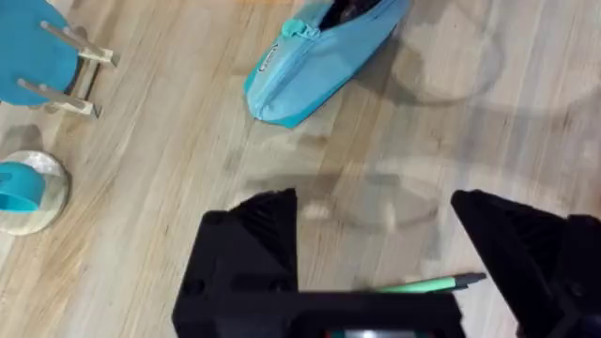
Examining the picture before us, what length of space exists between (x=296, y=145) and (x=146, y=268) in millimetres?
220

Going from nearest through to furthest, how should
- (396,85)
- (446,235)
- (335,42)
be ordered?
(335,42)
(446,235)
(396,85)

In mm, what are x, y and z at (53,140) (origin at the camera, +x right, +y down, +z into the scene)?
(-298, -39, 416)

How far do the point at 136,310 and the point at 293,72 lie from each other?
0.310 m

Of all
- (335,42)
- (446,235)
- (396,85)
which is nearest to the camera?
(335,42)

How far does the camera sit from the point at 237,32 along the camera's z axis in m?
0.418

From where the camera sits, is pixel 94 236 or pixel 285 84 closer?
pixel 285 84

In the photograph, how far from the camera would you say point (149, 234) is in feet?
1.287

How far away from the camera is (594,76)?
38.3cm

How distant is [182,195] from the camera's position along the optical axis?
0.396m

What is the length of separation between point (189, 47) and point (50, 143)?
0.673 ft

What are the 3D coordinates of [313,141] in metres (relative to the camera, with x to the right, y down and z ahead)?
(0.018, -0.036, 0.394)

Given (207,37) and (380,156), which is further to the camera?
(207,37)

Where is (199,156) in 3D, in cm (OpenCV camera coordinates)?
(-11.5, -1.9, 40.1)

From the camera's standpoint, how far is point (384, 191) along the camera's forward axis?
381 mm

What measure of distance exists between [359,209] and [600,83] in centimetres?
30.5

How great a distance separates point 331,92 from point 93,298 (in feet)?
1.168

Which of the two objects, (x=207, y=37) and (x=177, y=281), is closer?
(x=177, y=281)

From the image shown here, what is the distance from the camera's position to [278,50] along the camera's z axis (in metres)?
0.324

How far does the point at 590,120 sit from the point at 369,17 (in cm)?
27.3

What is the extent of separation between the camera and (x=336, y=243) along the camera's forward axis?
0.377 meters

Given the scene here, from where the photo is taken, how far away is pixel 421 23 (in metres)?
0.405

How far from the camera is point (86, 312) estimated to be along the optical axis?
1.264 ft
